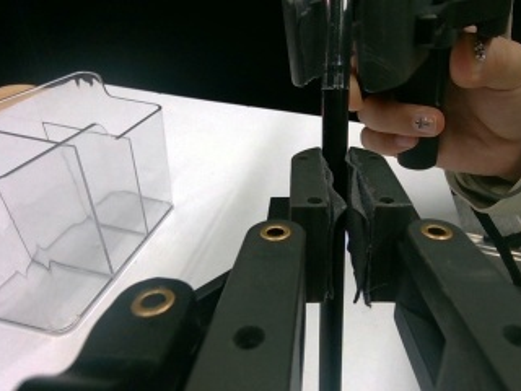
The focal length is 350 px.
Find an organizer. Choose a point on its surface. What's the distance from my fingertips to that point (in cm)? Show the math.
Where the fingertips would meet: at (342, 201), depth ≈ 11.2 cm
Organizer: at (70, 189), depth ≈ 17.5 cm
Ahead = object depth - fingertip depth = 17.5 - 11.2 = 6.3 cm
Right of the fingertips ≈ -13.0 cm
Down from the fingertips ≈ -0.5 cm
Total distance = √(ahead² + right² + down²) = √(6.3² + (-13.0)² + (-0.5)²) = 14.5 cm
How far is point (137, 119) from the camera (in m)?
0.250
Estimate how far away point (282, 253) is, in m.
0.068
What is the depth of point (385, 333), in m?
0.219
